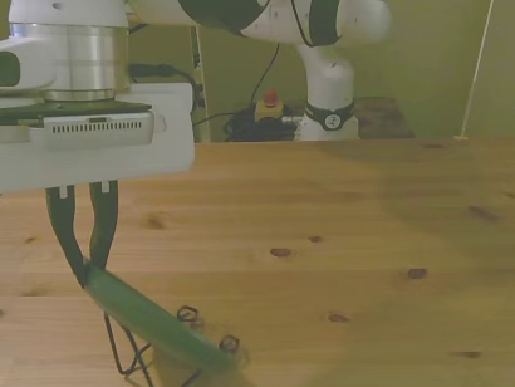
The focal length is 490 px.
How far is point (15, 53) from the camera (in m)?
0.34
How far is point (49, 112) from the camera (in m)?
0.37
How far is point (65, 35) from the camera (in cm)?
34.2
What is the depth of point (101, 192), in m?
0.42
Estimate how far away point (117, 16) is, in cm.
36.5
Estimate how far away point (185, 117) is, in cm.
43.1
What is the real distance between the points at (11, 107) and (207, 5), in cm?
16.5
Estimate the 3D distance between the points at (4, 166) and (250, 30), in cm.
52.2
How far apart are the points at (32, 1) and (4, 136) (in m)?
0.10
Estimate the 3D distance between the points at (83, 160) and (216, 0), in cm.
16.6
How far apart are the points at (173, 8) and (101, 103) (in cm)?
10.0
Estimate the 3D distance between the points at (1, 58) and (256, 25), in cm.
50.4
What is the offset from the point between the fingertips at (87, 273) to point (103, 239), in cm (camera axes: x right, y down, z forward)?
1.9, -3.2, -1.2
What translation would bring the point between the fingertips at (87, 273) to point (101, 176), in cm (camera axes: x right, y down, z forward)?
2.0, -8.8, -2.4
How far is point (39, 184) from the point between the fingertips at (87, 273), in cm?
9.9
